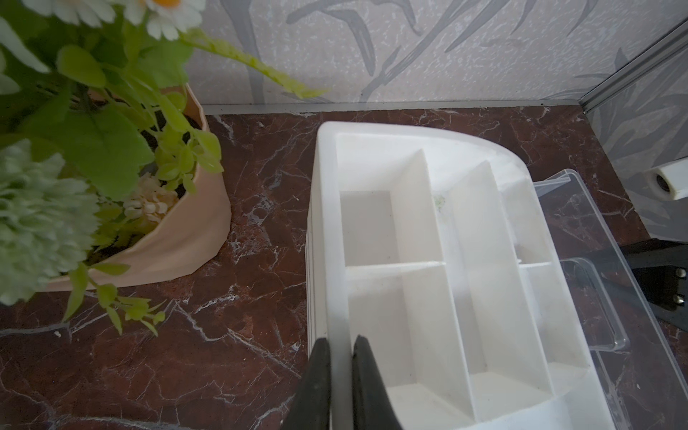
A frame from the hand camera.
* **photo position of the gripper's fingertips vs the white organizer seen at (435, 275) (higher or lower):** lower
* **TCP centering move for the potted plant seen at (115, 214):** left by 15 centimetres and up by 2 centimetres
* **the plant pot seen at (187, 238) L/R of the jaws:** left
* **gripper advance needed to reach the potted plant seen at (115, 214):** 8 centimetres
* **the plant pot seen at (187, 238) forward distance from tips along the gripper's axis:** 12 centimetres
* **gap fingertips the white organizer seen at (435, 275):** 7 centimetres
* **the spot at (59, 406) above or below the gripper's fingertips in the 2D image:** below
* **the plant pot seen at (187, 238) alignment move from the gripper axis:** left by 14 centimetres and down by 3 centimetres
